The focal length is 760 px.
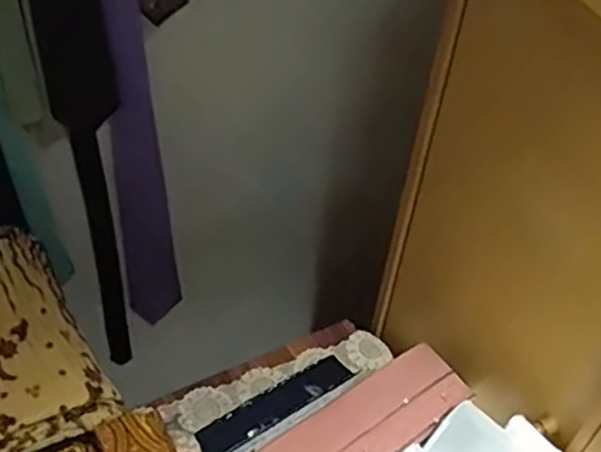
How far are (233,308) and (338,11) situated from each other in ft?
1.723

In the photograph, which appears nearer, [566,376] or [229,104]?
[566,376]

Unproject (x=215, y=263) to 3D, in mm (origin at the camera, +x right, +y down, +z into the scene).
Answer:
(-139, 62, 1243)

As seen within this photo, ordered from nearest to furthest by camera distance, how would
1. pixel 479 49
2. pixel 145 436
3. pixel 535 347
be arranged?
pixel 145 436 < pixel 479 49 < pixel 535 347

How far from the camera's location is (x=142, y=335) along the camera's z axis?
1.263 m

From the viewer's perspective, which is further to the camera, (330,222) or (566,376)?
(330,222)

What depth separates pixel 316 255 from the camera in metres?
1.299

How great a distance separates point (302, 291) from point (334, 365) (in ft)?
1.019

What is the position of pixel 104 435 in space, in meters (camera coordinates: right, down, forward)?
(-0.183, 0.195, 0.696)

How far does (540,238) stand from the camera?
839mm

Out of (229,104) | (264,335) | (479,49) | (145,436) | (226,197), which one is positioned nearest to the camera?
(145,436)

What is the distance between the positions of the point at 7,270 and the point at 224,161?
40.6cm

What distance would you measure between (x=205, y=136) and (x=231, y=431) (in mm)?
417

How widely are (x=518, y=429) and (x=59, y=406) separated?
0.470 meters

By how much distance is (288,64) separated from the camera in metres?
1.069

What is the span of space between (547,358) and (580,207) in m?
0.189

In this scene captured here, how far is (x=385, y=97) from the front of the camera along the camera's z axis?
1.166 meters

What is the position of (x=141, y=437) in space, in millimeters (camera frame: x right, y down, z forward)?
(-151, 200, 705)

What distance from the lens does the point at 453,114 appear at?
85.5 centimetres

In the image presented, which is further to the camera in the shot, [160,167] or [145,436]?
[160,167]

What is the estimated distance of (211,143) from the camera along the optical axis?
3.630ft

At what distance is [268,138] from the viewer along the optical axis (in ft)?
3.758

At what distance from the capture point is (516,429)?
794mm
